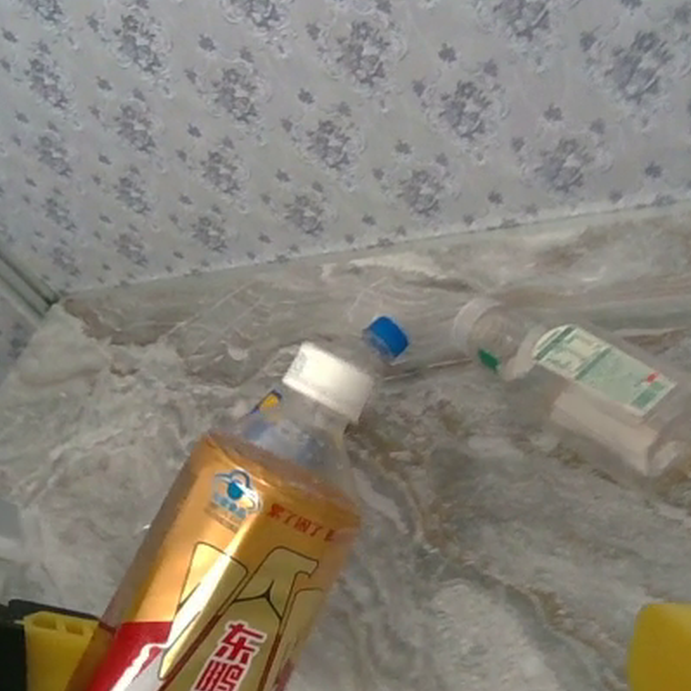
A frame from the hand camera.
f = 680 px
est. length of the white cap at (319, 376) ... 3 centimeters
the blue cap at (385, 335) camera distance ... 48 centimeters
